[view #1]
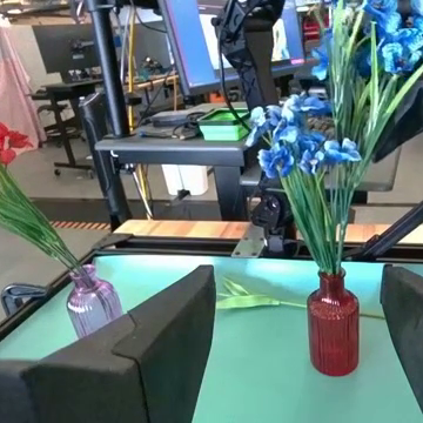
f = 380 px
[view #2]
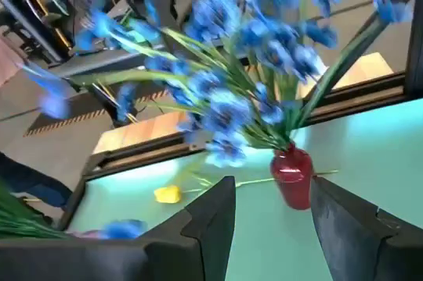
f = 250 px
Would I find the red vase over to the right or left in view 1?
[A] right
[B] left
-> A
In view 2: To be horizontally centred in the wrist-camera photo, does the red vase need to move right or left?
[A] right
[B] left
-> B
